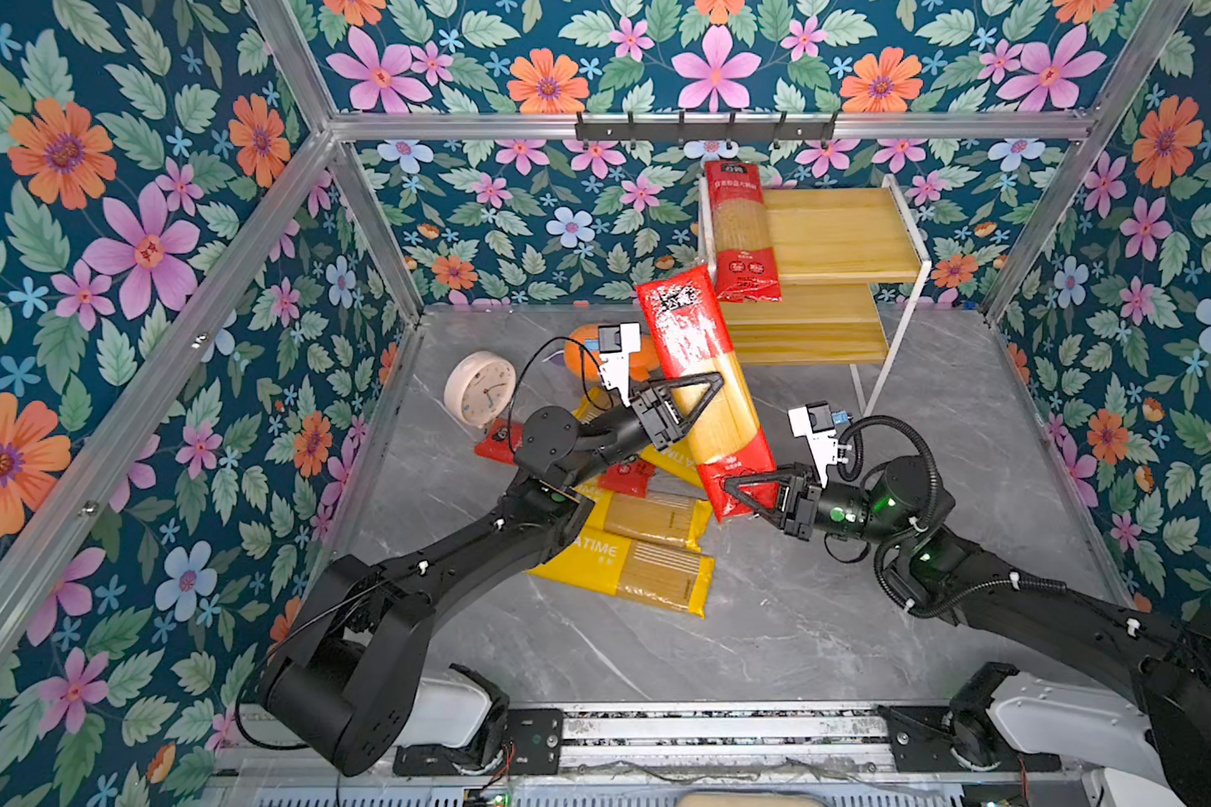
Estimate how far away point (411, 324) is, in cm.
127.0
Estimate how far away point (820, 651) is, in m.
0.83
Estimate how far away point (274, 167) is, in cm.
85.8
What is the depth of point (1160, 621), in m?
0.47
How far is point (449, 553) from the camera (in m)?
0.52
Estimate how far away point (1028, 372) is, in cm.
116.7
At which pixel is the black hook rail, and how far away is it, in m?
(629, 133), 0.933 m
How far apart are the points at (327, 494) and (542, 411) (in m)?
0.61
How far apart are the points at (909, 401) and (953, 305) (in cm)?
29.3
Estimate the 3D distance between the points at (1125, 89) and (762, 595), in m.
0.91
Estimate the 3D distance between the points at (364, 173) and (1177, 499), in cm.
133.4
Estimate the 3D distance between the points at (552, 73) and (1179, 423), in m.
1.01
